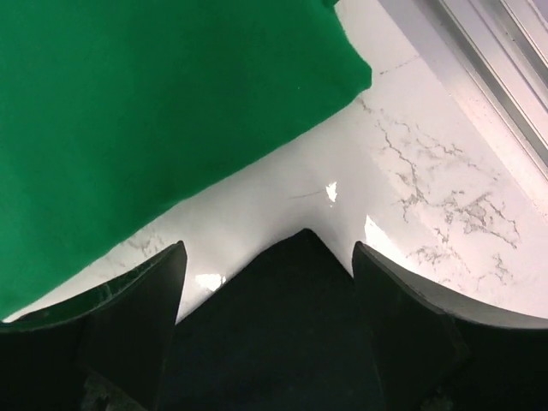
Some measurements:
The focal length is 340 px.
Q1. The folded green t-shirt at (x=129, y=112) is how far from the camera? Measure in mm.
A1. around 132 mm

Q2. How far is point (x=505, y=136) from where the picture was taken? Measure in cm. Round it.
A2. around 15 cm

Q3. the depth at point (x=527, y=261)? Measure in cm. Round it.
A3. around 16 cm

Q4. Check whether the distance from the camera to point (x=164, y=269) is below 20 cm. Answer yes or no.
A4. yes

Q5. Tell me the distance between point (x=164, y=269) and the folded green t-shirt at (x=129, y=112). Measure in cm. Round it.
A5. around 6 cm

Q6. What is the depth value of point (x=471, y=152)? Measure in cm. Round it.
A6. around 15 cm

